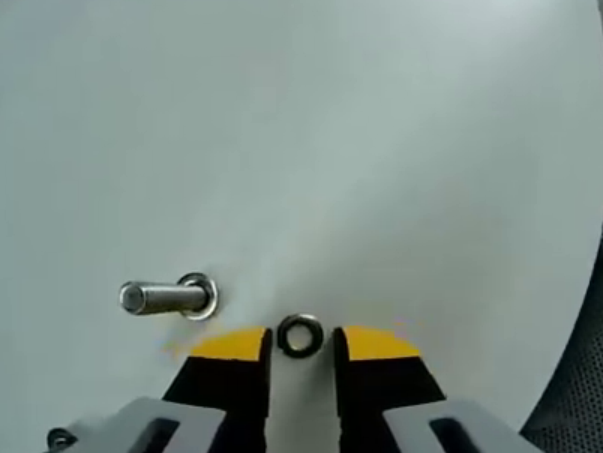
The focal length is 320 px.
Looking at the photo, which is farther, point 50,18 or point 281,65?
point 50,18

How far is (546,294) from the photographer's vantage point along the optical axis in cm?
12.9

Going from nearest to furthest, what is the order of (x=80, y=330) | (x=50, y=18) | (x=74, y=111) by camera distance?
(x=80, y=330), (x=74, y=111), (x=50, y=18)

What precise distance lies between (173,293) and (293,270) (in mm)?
56

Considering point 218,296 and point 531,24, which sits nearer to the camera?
point 218,296

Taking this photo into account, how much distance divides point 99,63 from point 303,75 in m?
0.14

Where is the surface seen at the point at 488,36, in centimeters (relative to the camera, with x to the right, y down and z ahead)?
(13.3, -12.8, 16.5)

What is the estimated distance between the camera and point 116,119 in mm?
155

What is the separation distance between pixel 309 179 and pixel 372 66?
0.08 m

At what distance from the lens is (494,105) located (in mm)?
153

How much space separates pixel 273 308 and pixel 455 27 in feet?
0.68

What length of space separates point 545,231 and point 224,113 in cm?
18.6

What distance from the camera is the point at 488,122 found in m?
0.15

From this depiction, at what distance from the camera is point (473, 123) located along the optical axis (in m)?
0.15

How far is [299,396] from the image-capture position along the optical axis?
12.5 centimetres

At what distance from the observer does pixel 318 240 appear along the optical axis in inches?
5.49

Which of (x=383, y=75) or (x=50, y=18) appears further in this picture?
(x=50, y=18)

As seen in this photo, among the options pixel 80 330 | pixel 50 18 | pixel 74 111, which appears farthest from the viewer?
pixel 50 18

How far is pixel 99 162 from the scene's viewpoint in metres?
0.15

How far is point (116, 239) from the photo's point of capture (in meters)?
0.14

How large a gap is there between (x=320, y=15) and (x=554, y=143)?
171 millimetres

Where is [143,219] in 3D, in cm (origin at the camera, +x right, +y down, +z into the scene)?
(-7.7, -0.2, 14.3)

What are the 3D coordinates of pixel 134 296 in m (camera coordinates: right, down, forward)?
(-0.044, 0.020, 0.076)
